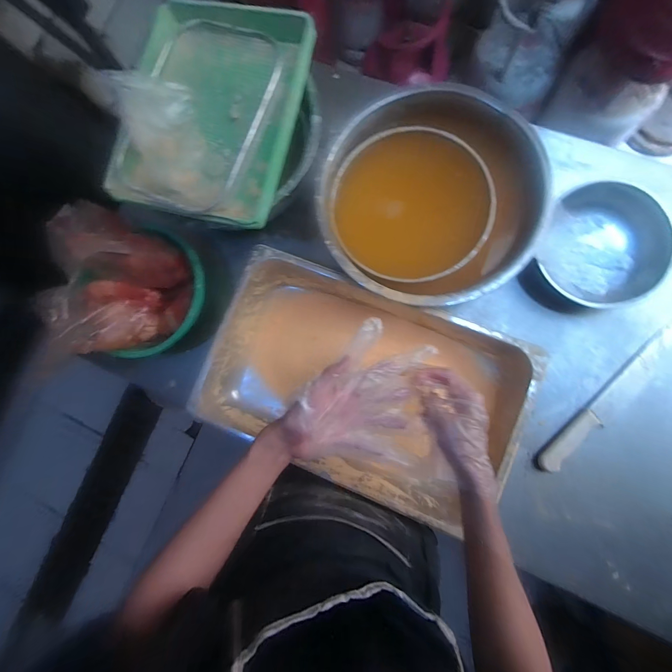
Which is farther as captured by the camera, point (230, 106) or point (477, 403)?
point (230, 106)

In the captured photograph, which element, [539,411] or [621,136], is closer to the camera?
[539,411]

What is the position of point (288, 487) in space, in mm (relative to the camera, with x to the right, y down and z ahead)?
(-78, 250, 559)

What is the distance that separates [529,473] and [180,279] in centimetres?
75.7

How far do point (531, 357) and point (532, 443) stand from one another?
0.18 meters

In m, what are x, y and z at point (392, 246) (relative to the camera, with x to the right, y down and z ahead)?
(0.106, -0.168, 0.638)

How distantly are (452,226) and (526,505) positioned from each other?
1.719ft

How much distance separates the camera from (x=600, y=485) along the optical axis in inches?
23.56

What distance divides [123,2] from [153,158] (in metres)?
1.81

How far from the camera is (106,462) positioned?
1.61 m

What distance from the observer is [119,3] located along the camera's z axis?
1.59 metres

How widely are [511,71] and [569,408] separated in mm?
1084

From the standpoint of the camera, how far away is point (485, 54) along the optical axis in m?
1.12

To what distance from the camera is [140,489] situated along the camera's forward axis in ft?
5.48

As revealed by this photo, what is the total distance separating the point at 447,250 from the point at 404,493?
1.403ft

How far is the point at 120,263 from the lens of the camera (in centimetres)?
64.0

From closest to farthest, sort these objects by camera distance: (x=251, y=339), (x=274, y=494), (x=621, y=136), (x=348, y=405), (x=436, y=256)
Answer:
(x=348, y=405), (x=274, y=494), (x=436, y=256), (x=251, y=339), (x=621, y=136)

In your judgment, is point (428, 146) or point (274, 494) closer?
point (274, 494)

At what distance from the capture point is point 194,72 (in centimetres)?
58.3

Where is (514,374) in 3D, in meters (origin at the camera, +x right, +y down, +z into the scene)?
(0.319, 0.070, 0.607)

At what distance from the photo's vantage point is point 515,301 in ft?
2.14

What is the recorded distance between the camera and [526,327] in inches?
25.55

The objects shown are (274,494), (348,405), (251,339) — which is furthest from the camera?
(251,339)
